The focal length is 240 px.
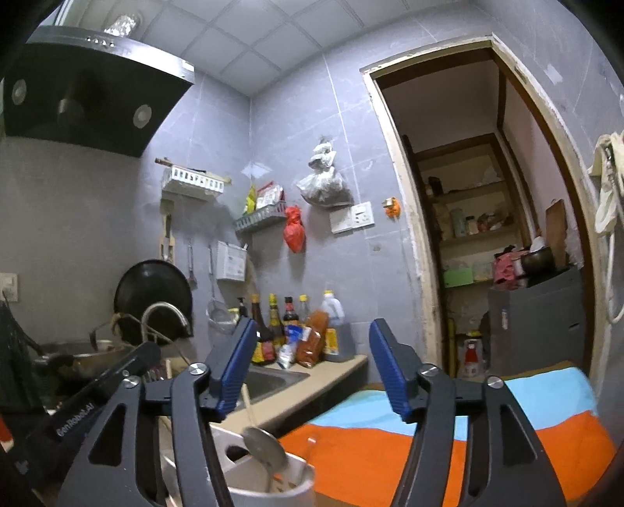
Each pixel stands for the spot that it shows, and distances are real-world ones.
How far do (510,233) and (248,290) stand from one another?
6.574 feet

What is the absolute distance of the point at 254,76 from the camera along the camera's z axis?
1.155 metres

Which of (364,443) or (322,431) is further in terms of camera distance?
(322,431)

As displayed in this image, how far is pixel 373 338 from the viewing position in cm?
11.1

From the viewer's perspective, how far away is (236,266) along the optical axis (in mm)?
985

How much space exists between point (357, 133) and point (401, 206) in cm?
37.0

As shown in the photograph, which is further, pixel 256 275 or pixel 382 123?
pixel 256 275

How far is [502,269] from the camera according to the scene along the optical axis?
1.260 m

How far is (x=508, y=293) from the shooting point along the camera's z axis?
797 millimetres

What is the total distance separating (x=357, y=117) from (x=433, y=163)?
1.387 m

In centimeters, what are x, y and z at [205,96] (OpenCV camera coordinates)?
(-58.7, -92.9, 102.6)

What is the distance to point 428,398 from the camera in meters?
0.063

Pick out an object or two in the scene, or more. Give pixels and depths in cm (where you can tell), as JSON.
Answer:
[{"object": "wooden stick", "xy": [248, 402]}, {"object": "doorway", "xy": [486, 234], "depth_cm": 155.6}, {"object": "metal spoon", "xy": [265, 447], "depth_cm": 12.7}]

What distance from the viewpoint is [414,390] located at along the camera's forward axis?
6.8 centimetres

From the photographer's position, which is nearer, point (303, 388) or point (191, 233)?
point (303, 388)

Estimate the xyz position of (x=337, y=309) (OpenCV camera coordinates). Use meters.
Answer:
(0.094, 0.166, 0.805)

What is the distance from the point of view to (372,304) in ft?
2.656

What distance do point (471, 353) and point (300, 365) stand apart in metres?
1.286
